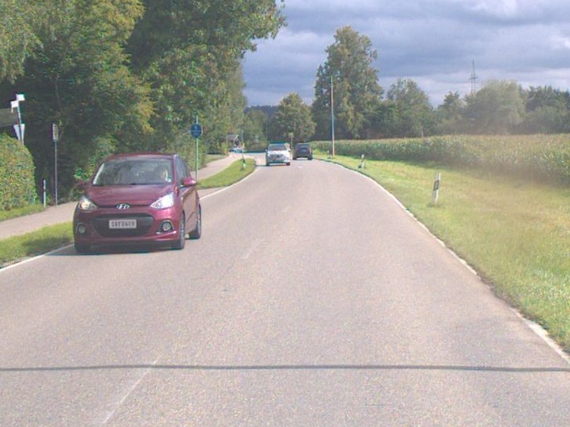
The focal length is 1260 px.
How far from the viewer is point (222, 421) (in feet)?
23.5

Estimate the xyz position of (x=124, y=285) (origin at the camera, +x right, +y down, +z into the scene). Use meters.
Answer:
(-1.82, 0.78, 14.55)

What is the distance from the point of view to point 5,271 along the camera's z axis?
1705 cm

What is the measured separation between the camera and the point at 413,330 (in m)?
10.6

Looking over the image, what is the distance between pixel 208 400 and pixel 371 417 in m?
1.17

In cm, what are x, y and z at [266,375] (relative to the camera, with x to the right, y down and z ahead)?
(-12, 103, 854)

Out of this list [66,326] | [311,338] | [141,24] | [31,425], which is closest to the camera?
[31,425]

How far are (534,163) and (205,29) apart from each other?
1707 cm

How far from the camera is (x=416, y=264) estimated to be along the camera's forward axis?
54.7 feet

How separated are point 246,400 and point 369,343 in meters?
2.32

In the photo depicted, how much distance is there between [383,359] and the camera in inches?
358

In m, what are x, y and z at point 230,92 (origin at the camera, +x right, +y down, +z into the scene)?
(-2.83, -5.91, 64.72)

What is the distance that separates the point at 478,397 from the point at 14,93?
43.7 metres

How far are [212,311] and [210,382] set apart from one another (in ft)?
11.8

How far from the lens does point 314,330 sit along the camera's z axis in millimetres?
10739

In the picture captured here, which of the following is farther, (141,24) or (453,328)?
(141,24)

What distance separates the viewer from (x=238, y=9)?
200 ft

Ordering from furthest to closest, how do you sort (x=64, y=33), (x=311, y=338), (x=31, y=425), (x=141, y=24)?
(x=141, y=24)
(x=64, y=33)
(x=311, y=338)
(x=31, y=425)

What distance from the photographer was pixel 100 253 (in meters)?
19.6

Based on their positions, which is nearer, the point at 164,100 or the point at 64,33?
the point at 64,33

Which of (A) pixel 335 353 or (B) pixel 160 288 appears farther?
(B) pixel 160 288

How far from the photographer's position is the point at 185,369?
8.71 meters

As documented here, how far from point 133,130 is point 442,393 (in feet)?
176
